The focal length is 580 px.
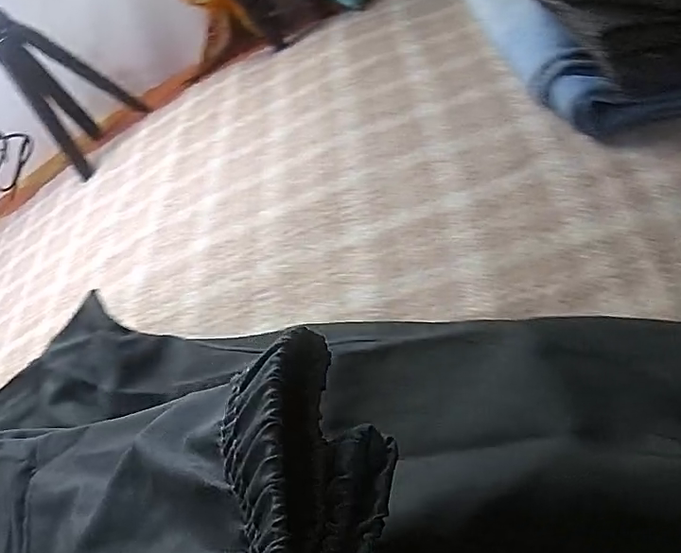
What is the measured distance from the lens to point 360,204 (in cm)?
28.8

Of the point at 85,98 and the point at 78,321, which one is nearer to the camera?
the point at 78,321

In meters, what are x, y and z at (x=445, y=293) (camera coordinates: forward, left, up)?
(0.232, -0.042, -0.006)

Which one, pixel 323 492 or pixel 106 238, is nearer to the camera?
pixel 323 492

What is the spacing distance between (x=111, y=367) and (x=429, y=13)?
31.8 cm

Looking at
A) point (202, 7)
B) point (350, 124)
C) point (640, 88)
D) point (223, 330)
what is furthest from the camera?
point (202, 7)

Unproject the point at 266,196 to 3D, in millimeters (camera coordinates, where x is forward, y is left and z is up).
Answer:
(328, 41, 46)

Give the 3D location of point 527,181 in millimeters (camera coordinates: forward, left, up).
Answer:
(251, -83, 45)

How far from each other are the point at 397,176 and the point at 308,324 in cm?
9.1

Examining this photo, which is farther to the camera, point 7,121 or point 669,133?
point 7,121

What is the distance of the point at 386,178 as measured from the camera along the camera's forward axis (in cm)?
29.3

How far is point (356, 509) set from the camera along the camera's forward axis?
4.02 inches

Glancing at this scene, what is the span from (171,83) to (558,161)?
0.411 meters

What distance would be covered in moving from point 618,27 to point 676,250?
0.094 m

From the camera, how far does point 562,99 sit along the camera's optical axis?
9.70 inches

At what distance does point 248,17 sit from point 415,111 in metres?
0.204

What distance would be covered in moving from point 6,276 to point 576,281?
468mm

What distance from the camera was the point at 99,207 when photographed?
437 millimetres

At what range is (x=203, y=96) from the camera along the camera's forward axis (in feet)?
1.522

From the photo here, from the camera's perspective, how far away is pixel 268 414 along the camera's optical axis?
110mm

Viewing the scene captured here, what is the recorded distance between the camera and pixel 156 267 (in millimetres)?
339

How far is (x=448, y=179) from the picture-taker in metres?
0.273

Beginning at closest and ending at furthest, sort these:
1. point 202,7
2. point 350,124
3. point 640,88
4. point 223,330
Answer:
point 640,88, point 223,330, point 350,124, point 202,7
